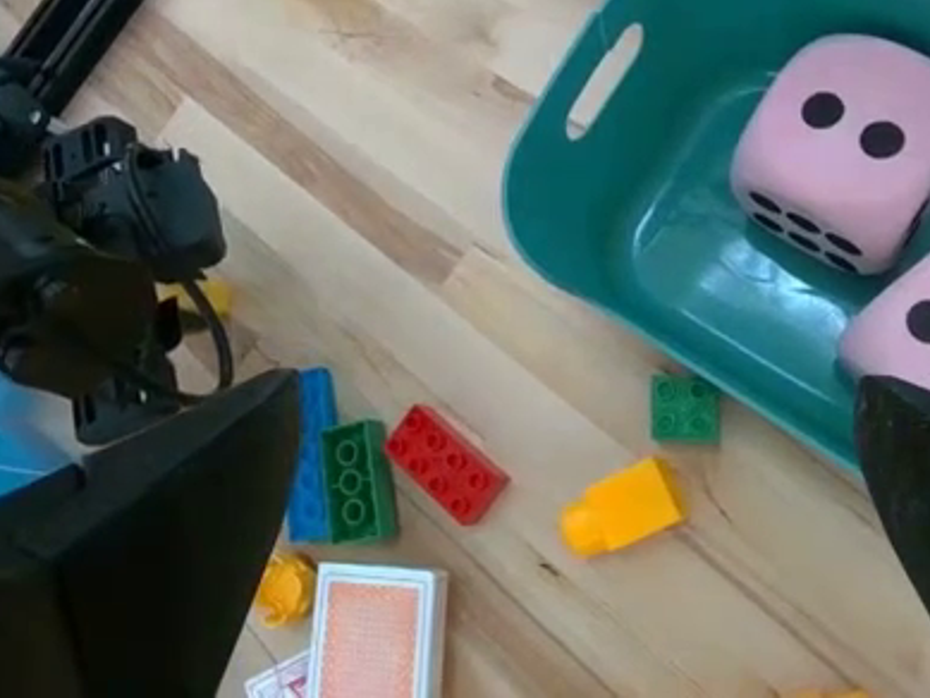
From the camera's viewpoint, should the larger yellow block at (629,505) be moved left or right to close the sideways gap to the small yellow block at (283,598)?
Left.
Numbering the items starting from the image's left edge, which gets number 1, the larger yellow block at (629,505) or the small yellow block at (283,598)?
The small yellow block.
